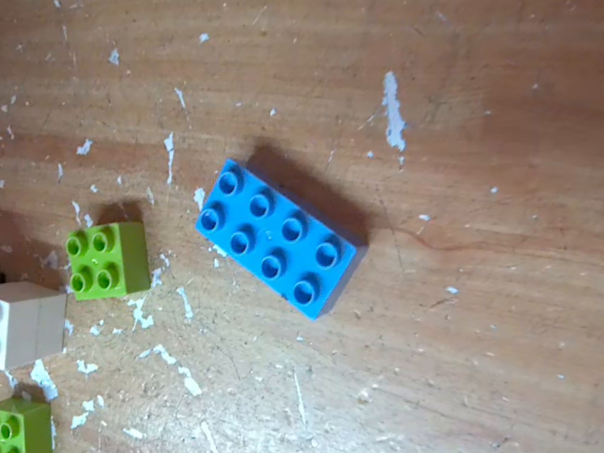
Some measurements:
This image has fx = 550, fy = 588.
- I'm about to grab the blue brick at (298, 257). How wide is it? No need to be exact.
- About 3 cm.
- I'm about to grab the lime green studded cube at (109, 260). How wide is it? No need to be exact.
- About 4 cm.
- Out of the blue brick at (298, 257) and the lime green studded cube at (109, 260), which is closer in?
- That would be the blue brick.
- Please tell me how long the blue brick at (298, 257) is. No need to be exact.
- 6 cm end to end.
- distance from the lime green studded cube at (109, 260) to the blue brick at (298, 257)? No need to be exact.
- Around 9 cm, point to point.
